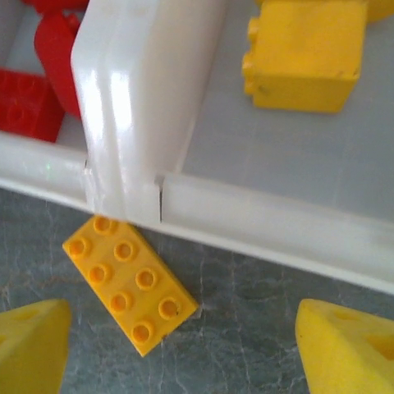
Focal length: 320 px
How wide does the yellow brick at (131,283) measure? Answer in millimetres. approximately 33mm
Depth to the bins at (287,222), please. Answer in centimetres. approximately 10.4cm
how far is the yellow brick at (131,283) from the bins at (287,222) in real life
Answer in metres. approximately 0.076m
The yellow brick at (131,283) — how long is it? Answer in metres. approximately 0.063m
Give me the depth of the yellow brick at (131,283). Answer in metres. approximately 0.144m
